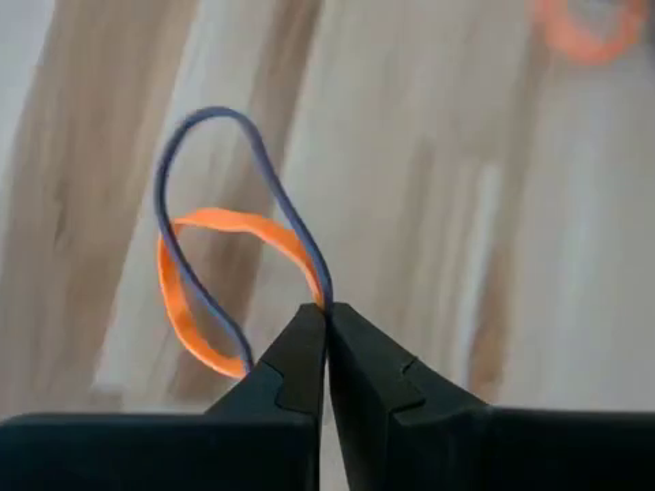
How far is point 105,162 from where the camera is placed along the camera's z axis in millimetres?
141

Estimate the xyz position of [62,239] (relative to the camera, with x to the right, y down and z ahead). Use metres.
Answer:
(-0.086, -0.002, 0.136)

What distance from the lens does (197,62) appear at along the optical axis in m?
0.153

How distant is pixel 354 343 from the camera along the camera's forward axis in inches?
3.23

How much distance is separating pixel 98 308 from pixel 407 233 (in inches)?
4.45

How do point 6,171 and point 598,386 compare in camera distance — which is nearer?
point 6,171

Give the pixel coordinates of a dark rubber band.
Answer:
[216,137]

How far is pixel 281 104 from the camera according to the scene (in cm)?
16.1

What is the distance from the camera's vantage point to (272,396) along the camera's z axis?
0.061 metres

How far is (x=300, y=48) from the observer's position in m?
0.164

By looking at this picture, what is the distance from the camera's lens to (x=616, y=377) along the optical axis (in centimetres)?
19.6

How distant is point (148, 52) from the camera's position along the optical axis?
0.485 feet

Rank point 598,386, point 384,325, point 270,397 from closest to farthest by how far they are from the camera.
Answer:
point 270,397
point 384,325
point 598,386

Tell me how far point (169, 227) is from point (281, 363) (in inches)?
3.48

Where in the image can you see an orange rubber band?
(188, 295)

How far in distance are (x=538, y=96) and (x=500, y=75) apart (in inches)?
0.76

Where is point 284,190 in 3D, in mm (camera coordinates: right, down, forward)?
(-16, -20, 159)

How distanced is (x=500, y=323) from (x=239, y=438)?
16.6 centimetres
